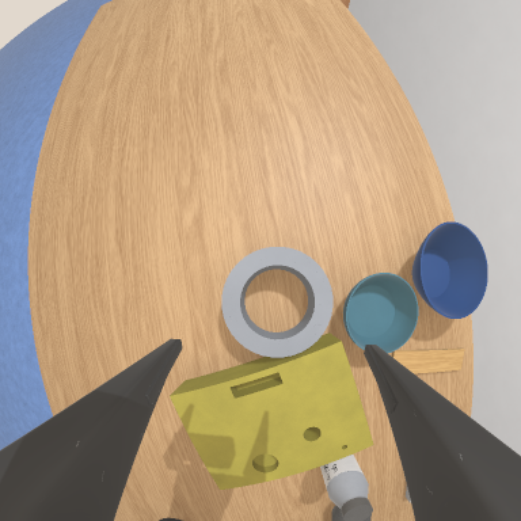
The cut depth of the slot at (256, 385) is 2.4 cm.
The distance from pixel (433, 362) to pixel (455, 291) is 10.3 cm.
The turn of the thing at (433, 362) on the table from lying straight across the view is 7 deg.
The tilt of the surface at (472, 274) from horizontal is 68 deg.
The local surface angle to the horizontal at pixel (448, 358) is 0 deg.
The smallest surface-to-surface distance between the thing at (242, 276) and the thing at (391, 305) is 1.6 cm.
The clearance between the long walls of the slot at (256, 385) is 1.4 cm.
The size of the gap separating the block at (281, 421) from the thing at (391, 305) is 1.3 cm.
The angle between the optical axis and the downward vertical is 7 deg.
